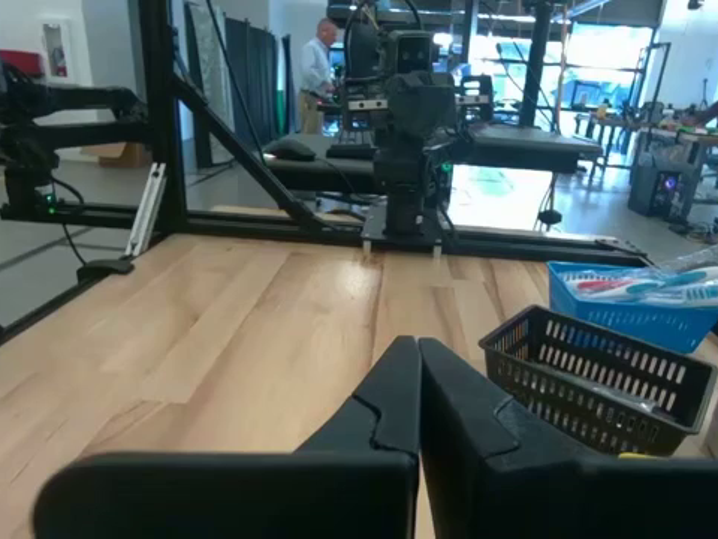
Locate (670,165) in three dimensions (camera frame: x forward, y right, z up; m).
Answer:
(3.775, 2.497, 0.830)

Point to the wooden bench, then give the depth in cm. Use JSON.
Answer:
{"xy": [247, 324], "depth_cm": 50.3}

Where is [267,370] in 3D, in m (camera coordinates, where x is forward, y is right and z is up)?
(0.426, -0.079, -0.088)

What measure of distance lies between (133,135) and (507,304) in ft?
2.334

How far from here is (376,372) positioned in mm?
86

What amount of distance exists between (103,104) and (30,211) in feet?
0.716

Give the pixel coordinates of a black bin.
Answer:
(599, 393)

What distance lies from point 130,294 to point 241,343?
173 mm

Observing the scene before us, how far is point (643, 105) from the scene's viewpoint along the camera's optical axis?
158.33 inches

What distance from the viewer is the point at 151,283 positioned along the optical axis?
58.8cm

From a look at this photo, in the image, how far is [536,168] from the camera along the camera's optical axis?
1.118 m

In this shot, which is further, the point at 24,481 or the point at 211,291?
the point at 211,291

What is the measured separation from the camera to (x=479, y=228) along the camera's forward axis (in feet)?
2.802

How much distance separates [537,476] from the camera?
48 millimetres

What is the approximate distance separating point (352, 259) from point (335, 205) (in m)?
0.389

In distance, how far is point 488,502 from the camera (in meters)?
0.060

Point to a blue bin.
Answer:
(634, 325)

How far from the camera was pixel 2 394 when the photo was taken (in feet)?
1.242

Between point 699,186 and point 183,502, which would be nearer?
point 183,502

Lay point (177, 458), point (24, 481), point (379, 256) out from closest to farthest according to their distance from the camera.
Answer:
point (177, 458) → point (24, 481) → point (379, 256)
